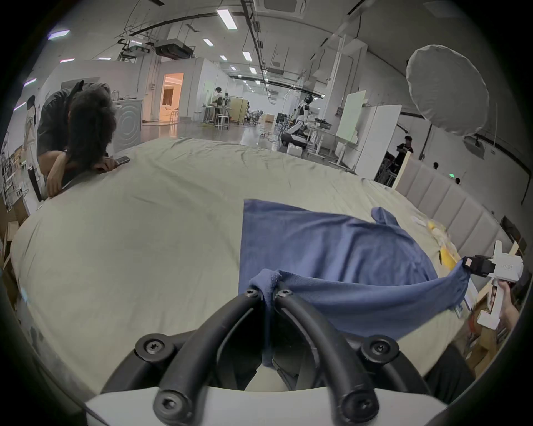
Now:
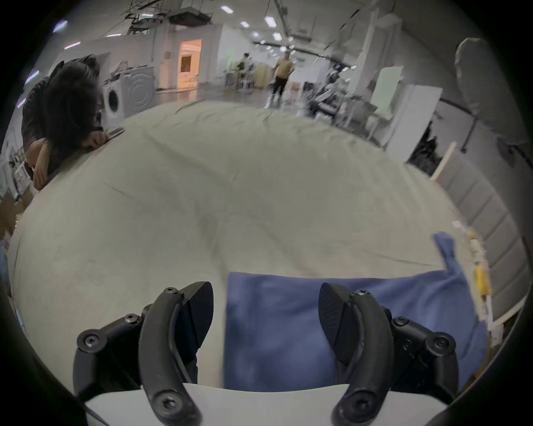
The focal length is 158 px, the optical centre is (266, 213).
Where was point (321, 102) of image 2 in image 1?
[293, 134]
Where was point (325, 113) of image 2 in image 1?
[297, 143]
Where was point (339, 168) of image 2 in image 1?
[294, 186]
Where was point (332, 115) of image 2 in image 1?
[304, 144]
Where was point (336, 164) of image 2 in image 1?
[292, 184]
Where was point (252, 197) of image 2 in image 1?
[234, 203]
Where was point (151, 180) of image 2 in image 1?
[169, 193]
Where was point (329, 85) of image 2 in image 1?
[300, 116]
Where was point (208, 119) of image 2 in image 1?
[198, 155]
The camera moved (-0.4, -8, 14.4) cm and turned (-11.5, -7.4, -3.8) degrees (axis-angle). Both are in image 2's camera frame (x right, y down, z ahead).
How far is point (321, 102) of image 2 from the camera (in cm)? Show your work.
Match in image 1: (293, 134)
Lens distortion: too large to triangulate
Estimated depth: about 299.2 cm
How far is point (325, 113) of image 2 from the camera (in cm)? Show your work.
Match in image 1: (297, 143)
Lens distortion: too large to triangulate
Estimated depth: about 301.7 cm
